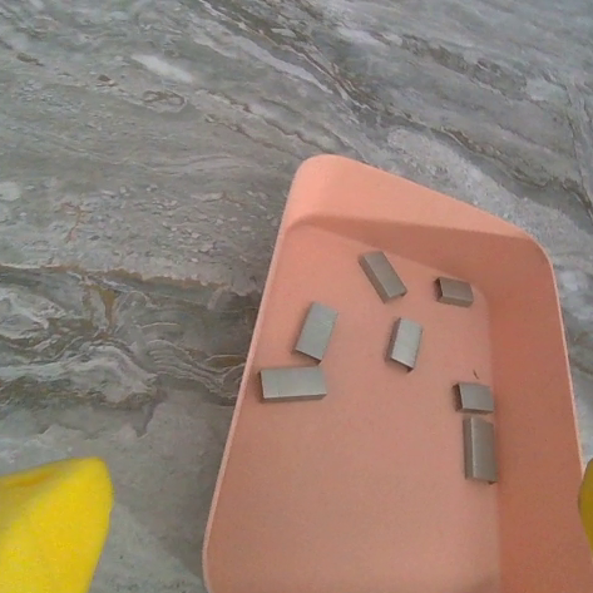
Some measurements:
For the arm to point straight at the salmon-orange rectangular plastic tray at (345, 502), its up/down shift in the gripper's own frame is 7.9 centimetres down.
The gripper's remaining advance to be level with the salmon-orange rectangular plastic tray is 6.8 centimetres.
